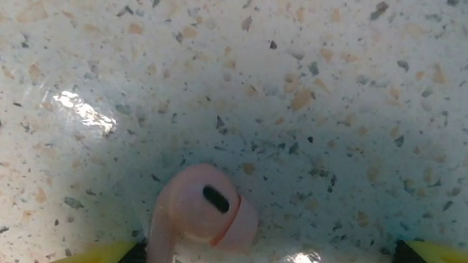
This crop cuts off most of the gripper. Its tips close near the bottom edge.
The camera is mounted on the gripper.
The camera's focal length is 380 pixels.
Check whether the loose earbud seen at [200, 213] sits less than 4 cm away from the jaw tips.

Yes.

